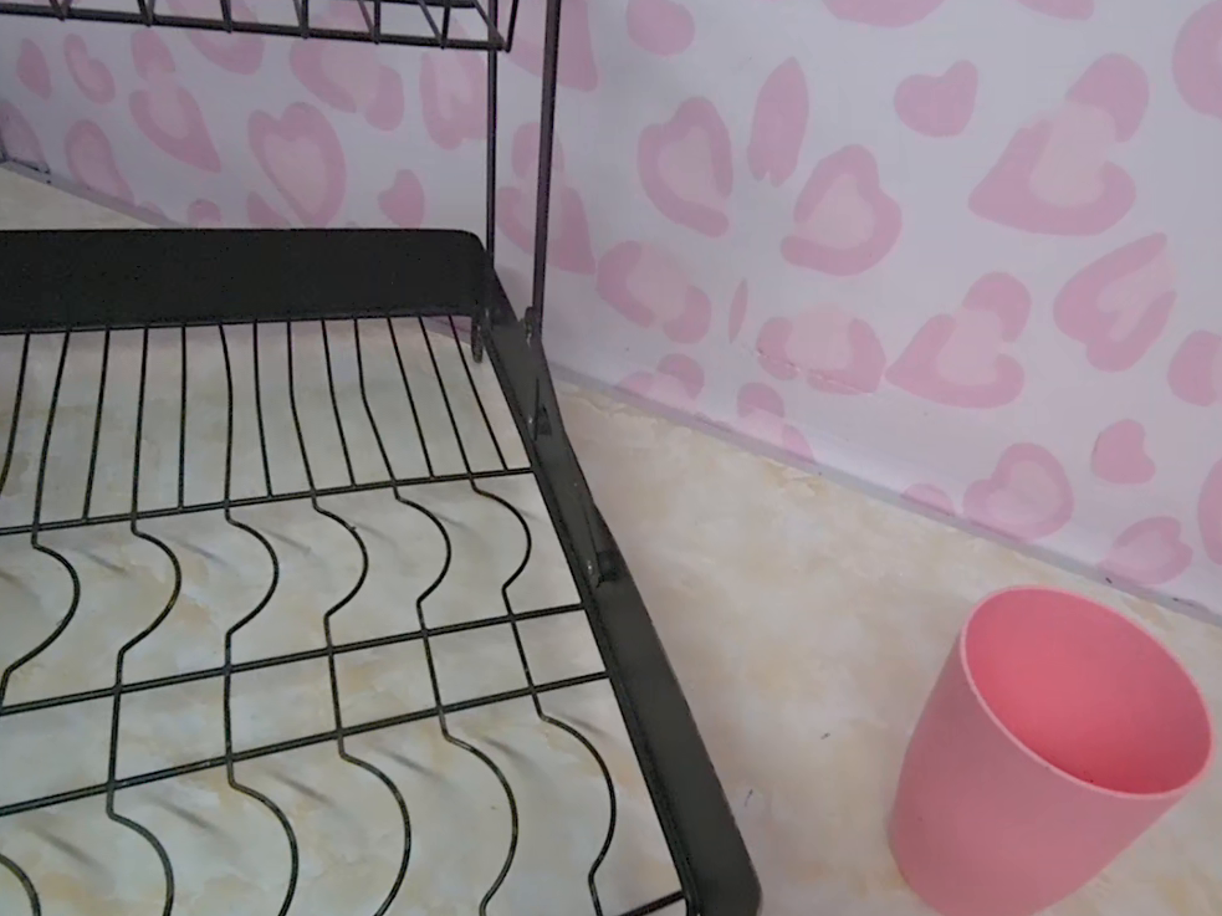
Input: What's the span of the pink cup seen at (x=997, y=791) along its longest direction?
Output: Best guess, 117 millimeters.
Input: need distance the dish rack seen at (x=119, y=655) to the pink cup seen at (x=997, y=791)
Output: Approximately 306 millimeters.
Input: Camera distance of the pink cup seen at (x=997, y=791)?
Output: Close to 254 millimeters.
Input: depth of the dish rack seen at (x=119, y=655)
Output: Looks like 303 millimeters.
